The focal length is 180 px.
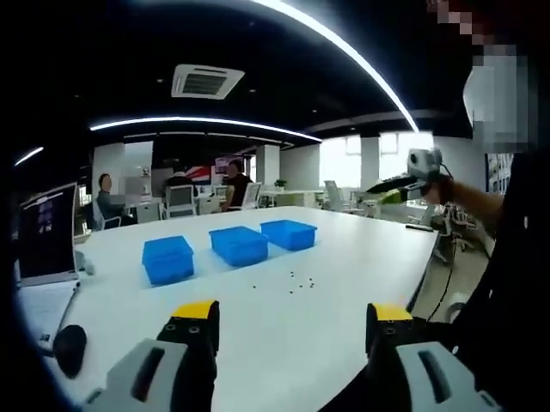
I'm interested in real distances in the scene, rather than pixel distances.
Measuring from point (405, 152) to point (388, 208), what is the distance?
3075 millimetres

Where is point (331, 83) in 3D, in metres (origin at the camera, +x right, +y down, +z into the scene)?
(0.695, -2.209, 2.198)

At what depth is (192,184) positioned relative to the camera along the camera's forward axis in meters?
2.431

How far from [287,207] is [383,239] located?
93.2cm

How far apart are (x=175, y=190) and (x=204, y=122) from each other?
2.305 m

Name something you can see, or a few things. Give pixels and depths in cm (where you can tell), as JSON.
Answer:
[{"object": "open laptop", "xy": [47, 232]}, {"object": "white table", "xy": [344, 257], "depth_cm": 46.3}, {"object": "black mouse", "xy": [69, 348]}]

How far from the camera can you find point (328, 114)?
138.03 inches

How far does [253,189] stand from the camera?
2.408m

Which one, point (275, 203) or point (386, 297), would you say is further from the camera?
point (275, 203)

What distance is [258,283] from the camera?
338mm

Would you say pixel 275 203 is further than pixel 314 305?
Yes

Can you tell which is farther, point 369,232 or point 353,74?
point 353,74

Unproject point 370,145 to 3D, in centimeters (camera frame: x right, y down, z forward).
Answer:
(239.2, -221.4, 448.4)

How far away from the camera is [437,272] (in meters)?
1.569

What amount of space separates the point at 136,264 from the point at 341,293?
0.510 meters

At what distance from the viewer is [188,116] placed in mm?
2806

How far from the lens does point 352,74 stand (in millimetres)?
1858

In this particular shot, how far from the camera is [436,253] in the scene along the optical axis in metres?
1.986
